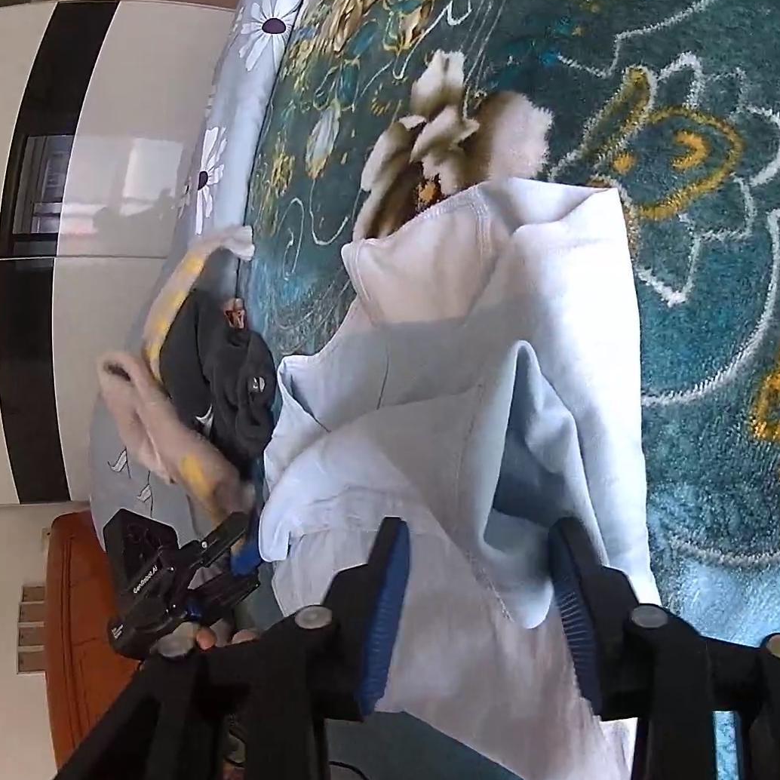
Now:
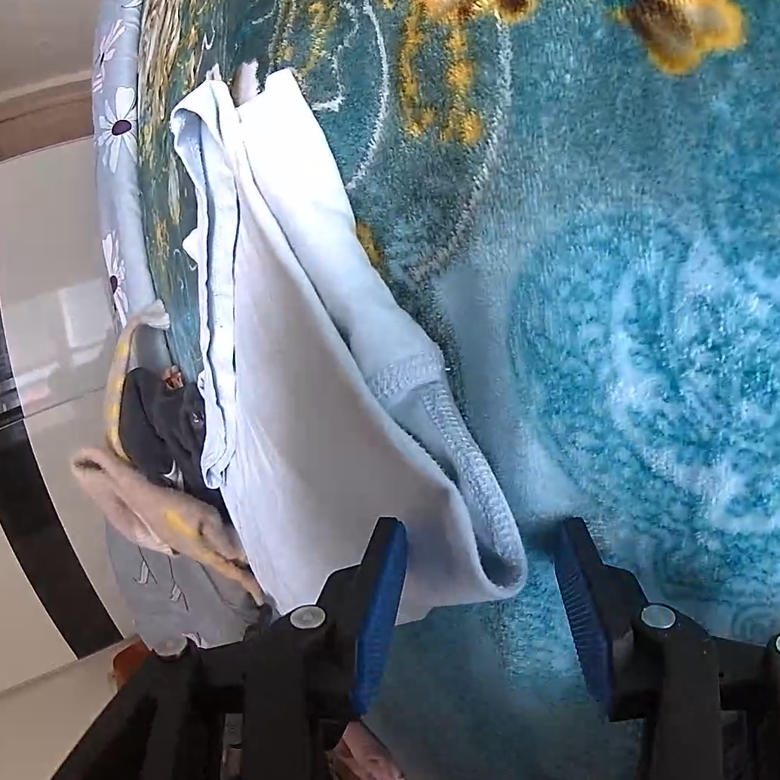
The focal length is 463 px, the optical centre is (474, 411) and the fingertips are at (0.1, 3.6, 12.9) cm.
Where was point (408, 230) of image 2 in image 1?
[691, 502]
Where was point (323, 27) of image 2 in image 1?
[696, 182]
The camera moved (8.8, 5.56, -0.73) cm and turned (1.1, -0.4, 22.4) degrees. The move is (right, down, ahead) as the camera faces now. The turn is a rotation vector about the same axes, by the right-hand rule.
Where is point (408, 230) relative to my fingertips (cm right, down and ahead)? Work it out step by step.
In image 1: (691, 502)
Lens distortion: too large to triangulate
Depth by eye ≈ 12.6 cm
Right of the camera ≈ -1.9 cm
Down from the camera ≈ -5.2 cm
Offset = (right, down, depth) - fingertips = (-1.9, -5.2, 12.6) - (0.1, 3.6, 12.9) = (-2.0, -8.8, -0.3) cm
Between the fingers? no
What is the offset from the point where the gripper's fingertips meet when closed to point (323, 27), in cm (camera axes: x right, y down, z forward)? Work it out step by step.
In image 1: (696, 182)
Lens distortion: too large to triangulate
Depth by eye ≈ 11.7 cm
Right of the camera ≈ -5.5 cm
Down from the camera ≈ -13.8 cm
Offset = (right, down, depth) - fingertips = (-5.5, -13.8, 11.7) - (0.1, 3.6, 12.9) = (-5.6, -17.4, -1.2) cm
Between the fingers? no
